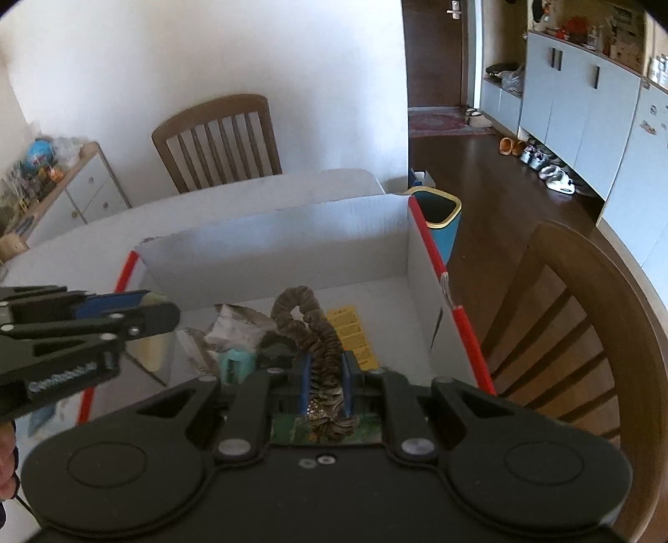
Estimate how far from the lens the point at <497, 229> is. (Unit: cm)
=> 143 centimetres
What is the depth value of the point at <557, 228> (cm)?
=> 34 centimetres
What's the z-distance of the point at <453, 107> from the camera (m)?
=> 2.49 metres
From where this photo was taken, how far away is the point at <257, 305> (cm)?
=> 34 centimetres
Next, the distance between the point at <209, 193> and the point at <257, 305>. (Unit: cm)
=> 30 centimetres
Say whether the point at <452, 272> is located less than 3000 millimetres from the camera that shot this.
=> Yes
